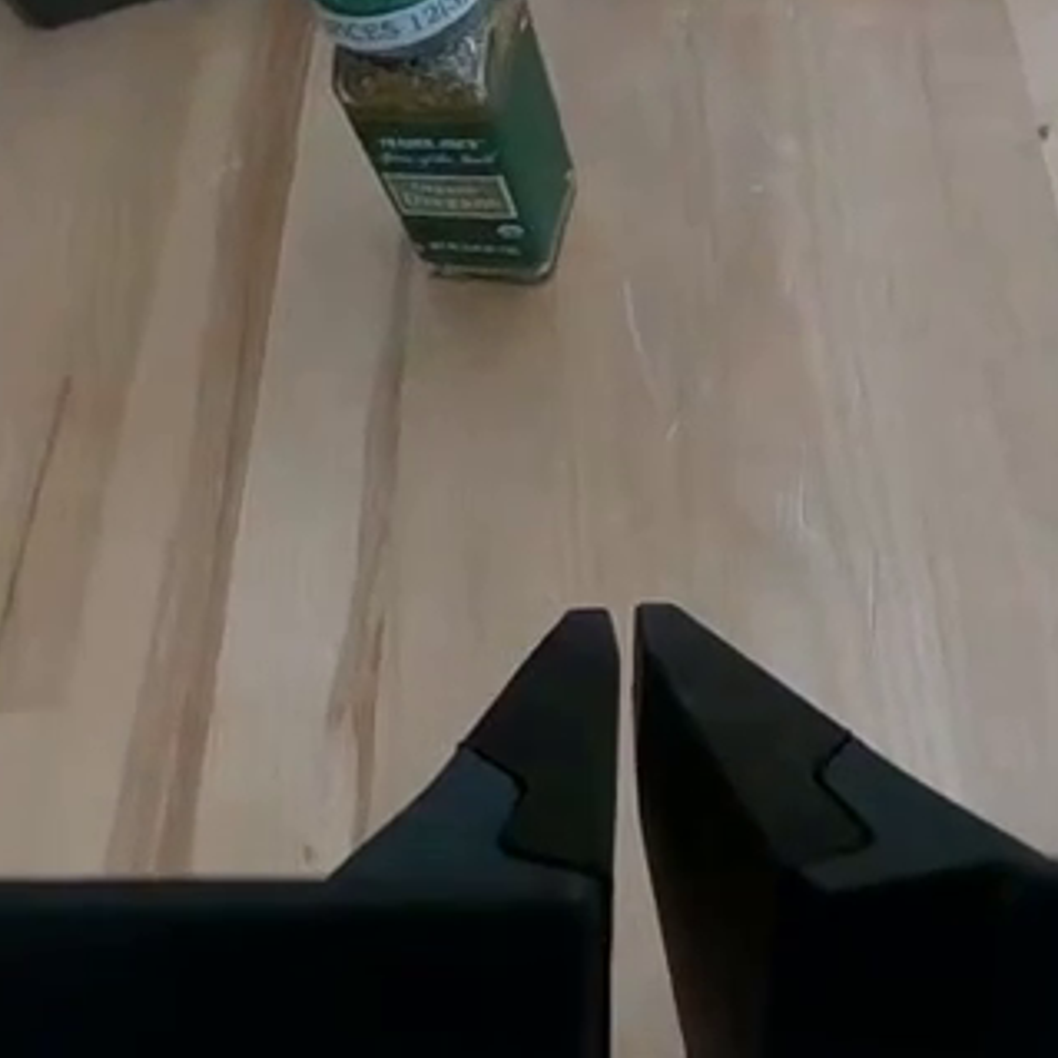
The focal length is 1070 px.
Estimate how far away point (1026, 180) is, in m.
0.300
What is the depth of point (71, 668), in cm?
30.5
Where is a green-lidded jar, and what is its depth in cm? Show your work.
Pixel: (446, 84)
Opposite edges: (350, 115), (543, 56)
Size in pixels = √((543 - 350)² + (115 - 56)²) = 202 px
True size ≈ 5.3 cm
Distance = focal length × true size / size in pixels = 1070 × 5.3 / 202 = 28.1 cm
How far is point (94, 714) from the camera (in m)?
0.297
